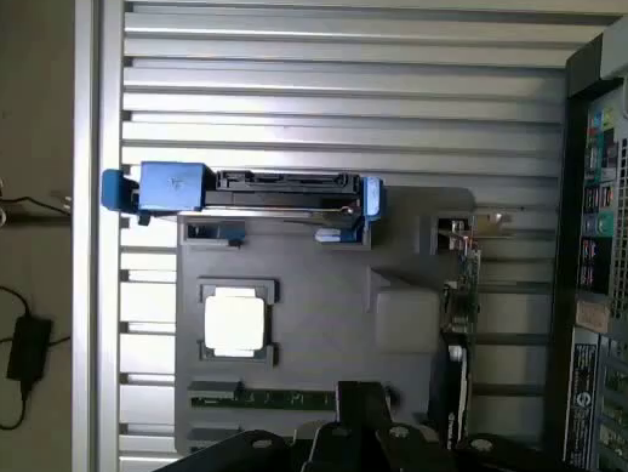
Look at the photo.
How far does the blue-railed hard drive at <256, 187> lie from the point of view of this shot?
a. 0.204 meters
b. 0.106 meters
a. 0.204 meters
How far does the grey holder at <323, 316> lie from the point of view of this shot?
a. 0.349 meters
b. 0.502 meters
a. 0.349 meters
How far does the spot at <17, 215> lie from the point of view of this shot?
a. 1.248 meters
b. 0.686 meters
a. 1.248 meters
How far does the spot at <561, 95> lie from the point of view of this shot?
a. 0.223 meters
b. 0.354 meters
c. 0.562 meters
b. 0.354 meters
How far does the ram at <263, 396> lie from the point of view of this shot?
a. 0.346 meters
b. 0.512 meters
a. 0.346 meters
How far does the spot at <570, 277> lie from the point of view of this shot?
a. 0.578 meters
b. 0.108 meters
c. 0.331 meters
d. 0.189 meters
c. 0.331 meters
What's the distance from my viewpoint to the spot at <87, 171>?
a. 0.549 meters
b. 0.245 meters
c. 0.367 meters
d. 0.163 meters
c. 0.367 meters
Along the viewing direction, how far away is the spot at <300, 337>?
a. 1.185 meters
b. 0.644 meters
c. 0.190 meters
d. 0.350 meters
d. 0.350 meters
